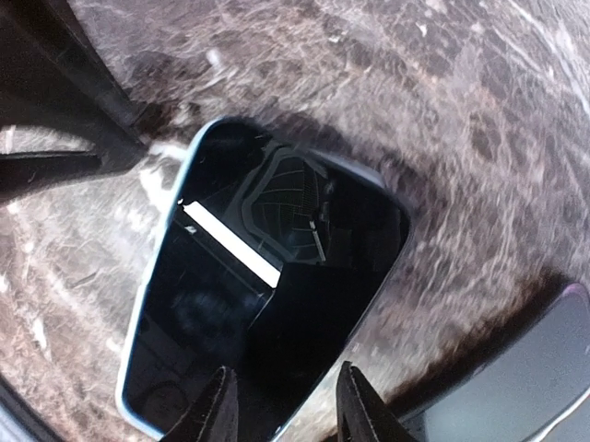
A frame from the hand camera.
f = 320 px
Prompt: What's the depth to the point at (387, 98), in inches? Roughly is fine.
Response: 4 in.

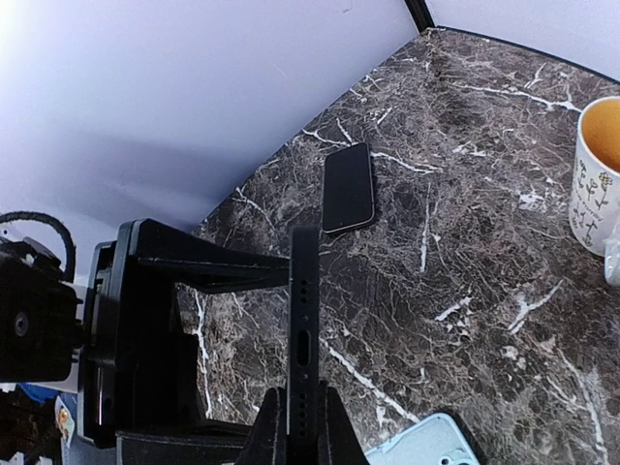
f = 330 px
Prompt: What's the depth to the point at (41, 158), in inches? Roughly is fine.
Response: 18 in.

